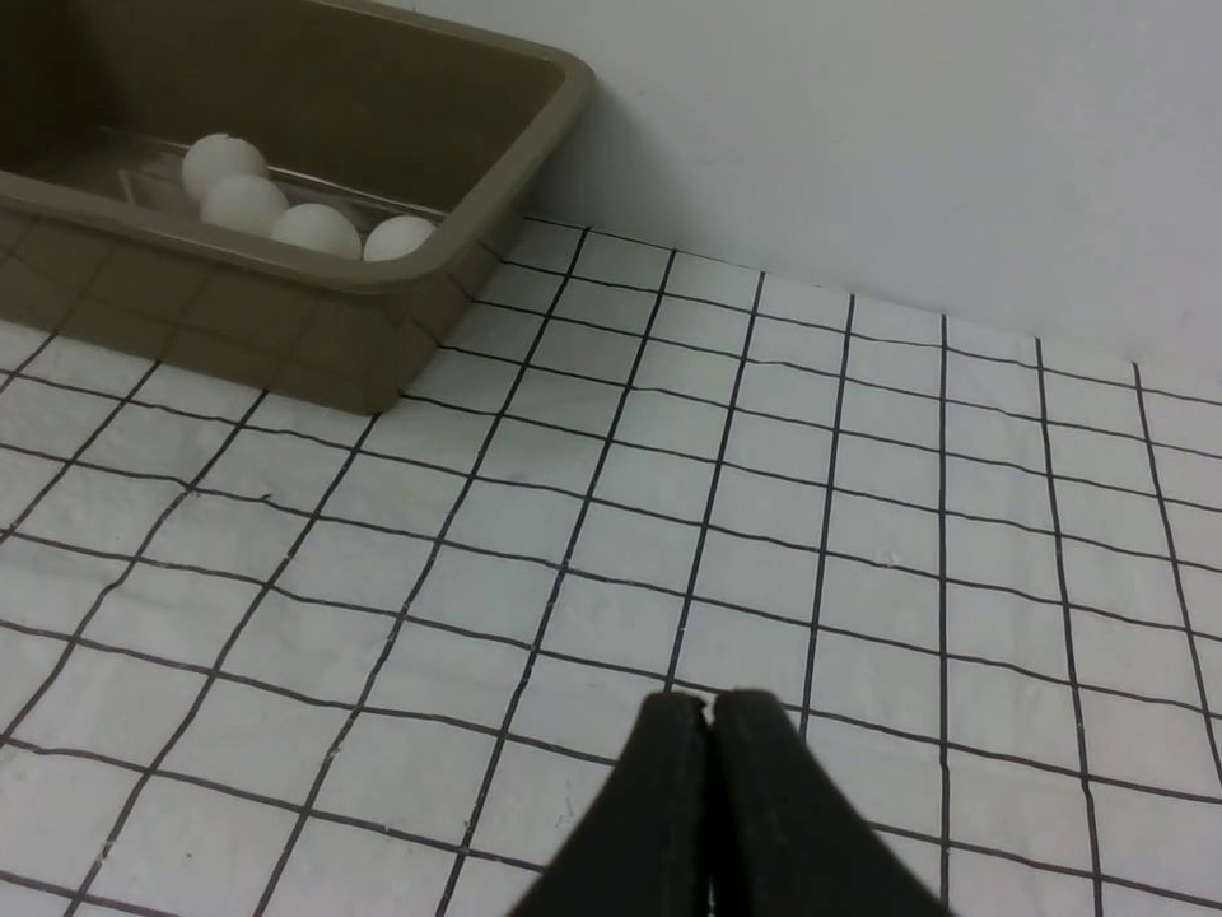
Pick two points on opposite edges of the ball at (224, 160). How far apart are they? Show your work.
Real span ≈ 3.7 cm
Edge pixels: (182, 178), (254, 148)
Span in the image = sqrt((254 - 182)^2 + (178 - 148)^2) = 78 px
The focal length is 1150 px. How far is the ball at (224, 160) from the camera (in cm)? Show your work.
Depth = focal length * real span / span in the image = 1150 * 3.7 / 78 = 54.6 cm
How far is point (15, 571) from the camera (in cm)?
39.6
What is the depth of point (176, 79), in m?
0.588
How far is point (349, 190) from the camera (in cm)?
60.3
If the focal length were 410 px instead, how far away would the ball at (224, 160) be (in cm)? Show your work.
Depth = focal length * real span / span in the image = 410 * 3.7 / 78 = 19.4 cm
